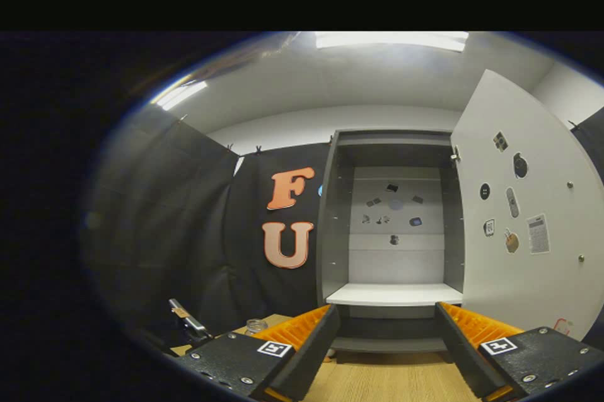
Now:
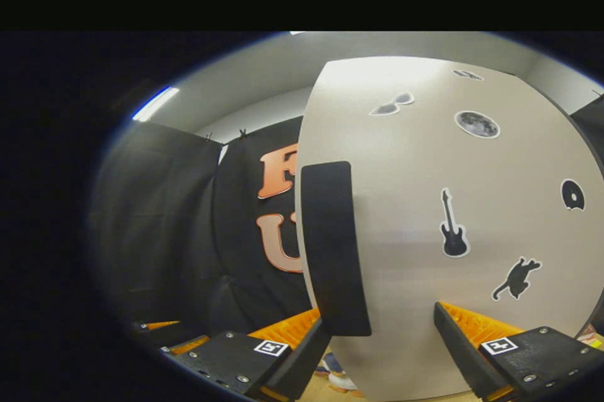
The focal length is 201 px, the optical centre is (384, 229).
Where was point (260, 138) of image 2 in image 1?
[272, 158]
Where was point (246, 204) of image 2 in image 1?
[255, 211]
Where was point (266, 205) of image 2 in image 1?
[272, 215]
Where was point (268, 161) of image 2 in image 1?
[278, 180]
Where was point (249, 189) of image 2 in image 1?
[259, 200]
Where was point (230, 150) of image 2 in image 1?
[245, 163]
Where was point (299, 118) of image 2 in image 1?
[308, 145]
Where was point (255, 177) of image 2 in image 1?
[265, 191]
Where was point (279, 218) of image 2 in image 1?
[282, 226]
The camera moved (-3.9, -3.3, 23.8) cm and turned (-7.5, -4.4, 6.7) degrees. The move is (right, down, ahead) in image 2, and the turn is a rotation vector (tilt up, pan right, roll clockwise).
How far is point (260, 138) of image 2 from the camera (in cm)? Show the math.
Match in image 1: (272, 158)
Lens distortion: too large to triangulate
Estimated depth ~ 78.8 cm
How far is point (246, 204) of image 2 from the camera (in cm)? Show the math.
Match in image 1: (255, 211)
Lens distortion: too large to triangulate
Estimated depth ~ 75.7 cm
